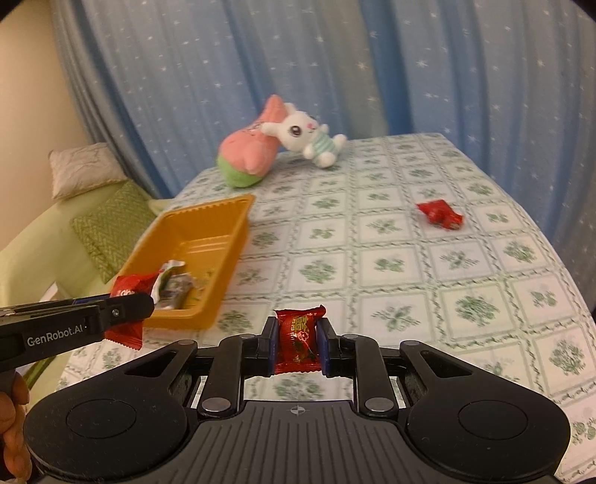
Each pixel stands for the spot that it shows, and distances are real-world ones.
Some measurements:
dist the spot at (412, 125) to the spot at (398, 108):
3 in
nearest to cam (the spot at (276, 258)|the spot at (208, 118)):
the spot at (276, 258)
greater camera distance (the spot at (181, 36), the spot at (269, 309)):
the spot at (181, 36)
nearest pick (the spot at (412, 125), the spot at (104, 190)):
the spot at (412, 125)
